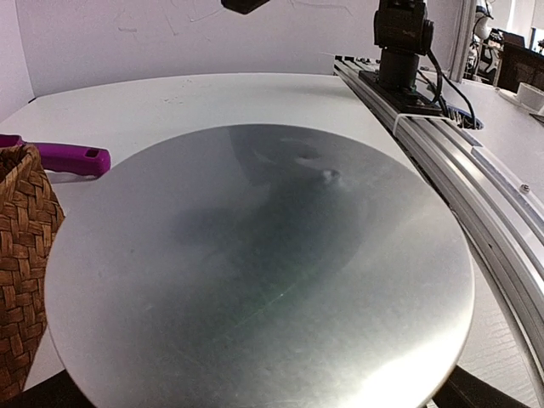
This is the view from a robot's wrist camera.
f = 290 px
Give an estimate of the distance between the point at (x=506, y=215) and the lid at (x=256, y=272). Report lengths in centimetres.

23.5 centimetres

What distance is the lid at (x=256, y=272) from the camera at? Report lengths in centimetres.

5.9 centimetres

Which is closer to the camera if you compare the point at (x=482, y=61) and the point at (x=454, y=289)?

the point at (x=454, y=289)

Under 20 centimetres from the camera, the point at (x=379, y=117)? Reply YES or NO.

NO

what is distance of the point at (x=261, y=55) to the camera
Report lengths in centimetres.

54.7 centimetres

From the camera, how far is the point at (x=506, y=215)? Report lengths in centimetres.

18.0 centimetres

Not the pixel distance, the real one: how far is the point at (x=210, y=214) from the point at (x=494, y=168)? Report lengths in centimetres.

30.2 centimetres

